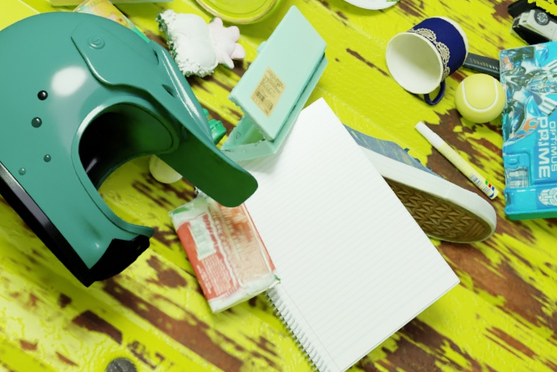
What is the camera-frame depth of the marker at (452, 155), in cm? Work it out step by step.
Edge pixels: (416, 123), (497, 197)
Actual size across the view ≈ 14.0 cm
Size in pixels = √((497 - 416)² + (197 - 123)²) = 110 px
Focal length ≈ 770 px
Depth = focal length × actual size / size in pixels = 770 × 14.0 / 110 = 98.0 cm
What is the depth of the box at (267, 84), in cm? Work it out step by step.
Edge pixels: (310, 24), (232, 160)
Actual size across the view ≈ 17.6 cm
Size in pixels = √((310 - 232)² + (160 - 24)²) = 157 px
Depth = focal length × actual size / size in pixels = 770 × 17.6 / 157 = 86.3 cm
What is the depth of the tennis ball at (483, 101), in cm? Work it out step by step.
Edge pixels: (455, 98), (506, 98)
Actual size across the view ≈ 6.8 cm
Size in pixels = 506 - 455 = 51 px
Depth = focal length × actual size / size in pixels = 770 × 6.8 / 51 = 102.7 cm
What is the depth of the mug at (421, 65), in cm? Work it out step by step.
Edge pixels: (450, 18), (405, 90)
Actual size across the view ≈ 11.3 cm
Size in pixels = √((450 - 405)² + (90 - 18)²) = 85 px
Depth = focal length × actual size / size in pixels = 770 × 11.3 / 85 = 102.4 cm
